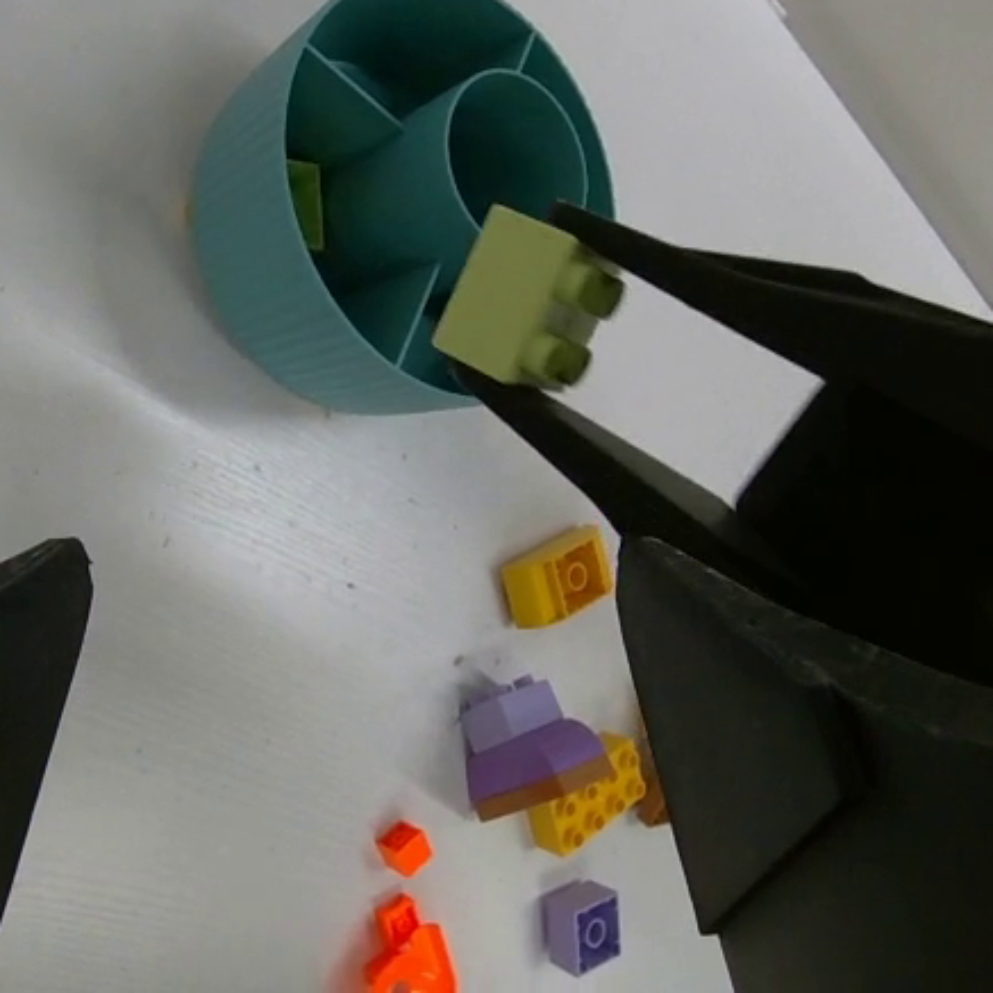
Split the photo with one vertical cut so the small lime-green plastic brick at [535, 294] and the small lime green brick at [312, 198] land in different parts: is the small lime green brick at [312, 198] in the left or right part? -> left
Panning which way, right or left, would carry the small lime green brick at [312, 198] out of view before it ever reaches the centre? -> right
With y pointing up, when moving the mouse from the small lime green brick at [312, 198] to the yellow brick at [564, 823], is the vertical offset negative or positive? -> negative
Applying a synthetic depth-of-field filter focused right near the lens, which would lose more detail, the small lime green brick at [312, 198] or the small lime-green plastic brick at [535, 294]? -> the small lime green brick
